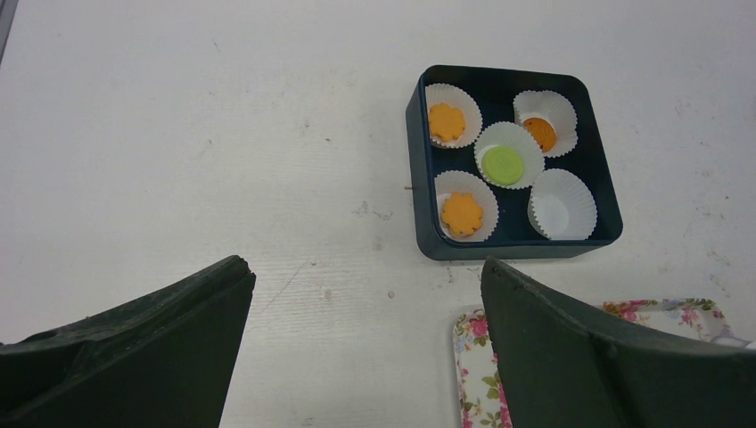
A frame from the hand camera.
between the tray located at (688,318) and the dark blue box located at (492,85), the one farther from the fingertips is the tray.
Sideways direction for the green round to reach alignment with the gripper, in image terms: left.
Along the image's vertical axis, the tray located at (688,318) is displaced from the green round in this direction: down.
